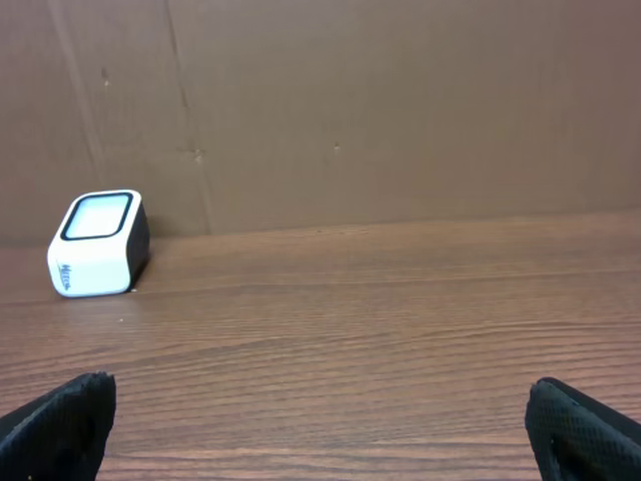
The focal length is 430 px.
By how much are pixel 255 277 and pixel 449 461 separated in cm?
30.4

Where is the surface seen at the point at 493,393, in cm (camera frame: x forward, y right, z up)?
(32.8, 13.1, -11.6)

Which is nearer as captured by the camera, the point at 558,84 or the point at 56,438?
the point at 56,438

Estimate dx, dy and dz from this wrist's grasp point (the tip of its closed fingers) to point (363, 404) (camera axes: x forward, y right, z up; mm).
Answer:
(234, 33, -90)

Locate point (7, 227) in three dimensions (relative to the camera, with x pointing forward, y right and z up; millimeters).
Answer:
(652, -475, 19)

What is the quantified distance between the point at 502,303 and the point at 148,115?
0.492 m

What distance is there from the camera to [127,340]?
422 millimetres

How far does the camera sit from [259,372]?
367 mm

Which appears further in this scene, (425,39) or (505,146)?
(505,146)

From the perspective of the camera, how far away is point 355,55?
0.541m

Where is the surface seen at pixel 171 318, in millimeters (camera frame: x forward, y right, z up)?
(450, -155, -81)

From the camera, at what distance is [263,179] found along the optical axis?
0.613 m

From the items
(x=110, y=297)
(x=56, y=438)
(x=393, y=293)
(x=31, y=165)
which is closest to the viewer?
(x=56, y=438)

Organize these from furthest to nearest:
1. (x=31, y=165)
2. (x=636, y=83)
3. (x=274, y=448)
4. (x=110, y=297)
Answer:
(x=31, y=165) > (x=636, y=83) > (x=110, y=297) > (x=274, y=448)

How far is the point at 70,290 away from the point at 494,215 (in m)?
0.566

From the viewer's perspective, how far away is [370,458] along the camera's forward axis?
28.6 cm

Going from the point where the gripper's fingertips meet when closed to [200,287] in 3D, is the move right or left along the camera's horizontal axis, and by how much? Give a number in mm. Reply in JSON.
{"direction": "left", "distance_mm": 139}

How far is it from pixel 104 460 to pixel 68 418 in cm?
26.9

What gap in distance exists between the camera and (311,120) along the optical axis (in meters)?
0.577

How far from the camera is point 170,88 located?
559mm

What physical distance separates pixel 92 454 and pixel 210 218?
569 mm

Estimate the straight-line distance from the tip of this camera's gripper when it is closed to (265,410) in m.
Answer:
0.256

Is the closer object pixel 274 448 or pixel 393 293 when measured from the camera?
pixel 274 448

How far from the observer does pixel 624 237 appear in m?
0.546

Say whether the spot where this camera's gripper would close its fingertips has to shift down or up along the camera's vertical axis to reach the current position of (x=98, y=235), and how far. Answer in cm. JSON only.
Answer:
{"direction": "up", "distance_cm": 4.0}

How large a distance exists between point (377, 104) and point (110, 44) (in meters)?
0.344

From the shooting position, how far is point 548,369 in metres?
0.347
